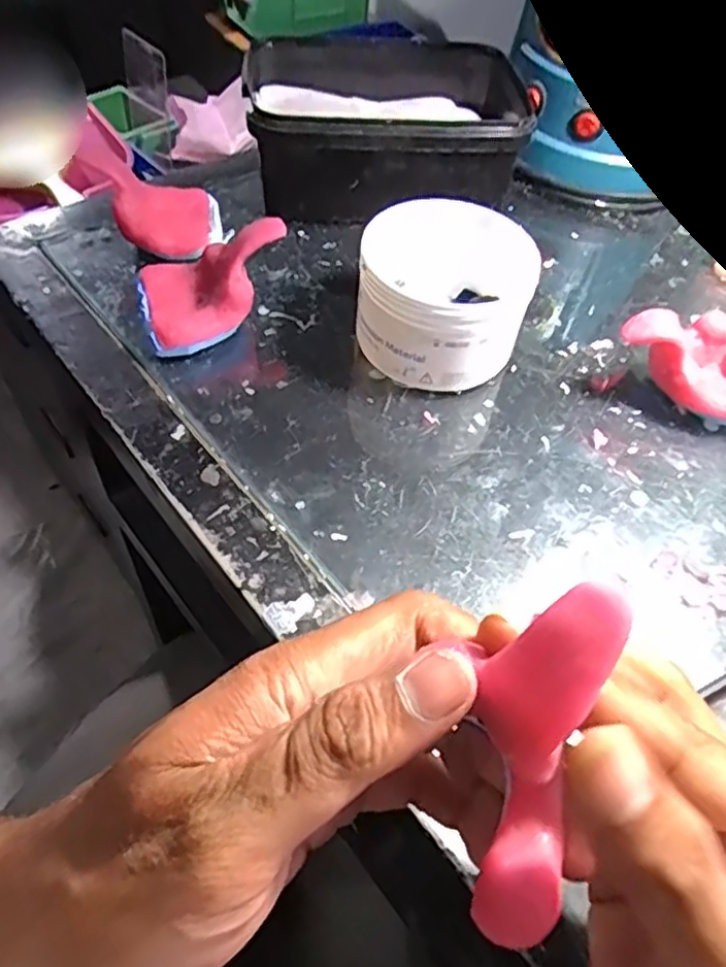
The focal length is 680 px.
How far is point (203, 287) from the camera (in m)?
0.35
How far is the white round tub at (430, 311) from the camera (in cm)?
36.4
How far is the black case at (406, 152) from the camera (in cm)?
47.2
